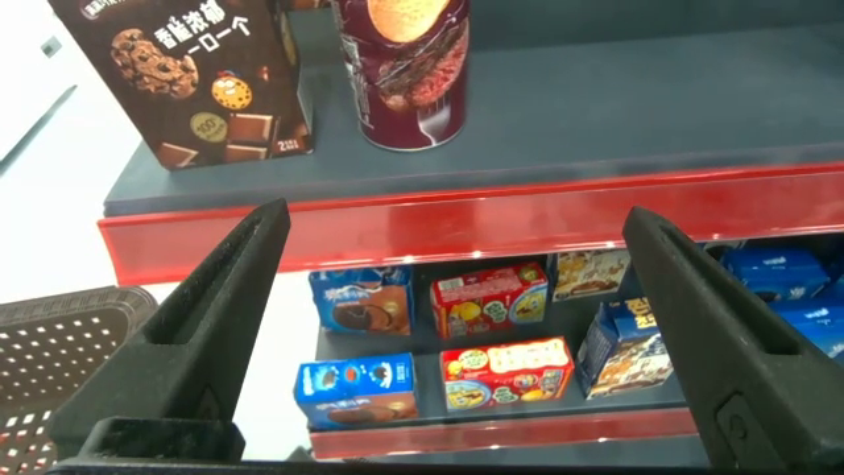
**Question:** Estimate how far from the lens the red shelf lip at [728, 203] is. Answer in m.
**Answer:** About 0.237 meters.

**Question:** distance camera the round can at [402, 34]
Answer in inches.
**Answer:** Its depth is about 7.9 inches.

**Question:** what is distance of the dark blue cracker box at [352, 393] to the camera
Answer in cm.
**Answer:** Close to 49.3 centimeters.

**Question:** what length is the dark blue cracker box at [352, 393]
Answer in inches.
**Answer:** around 5.3 inches

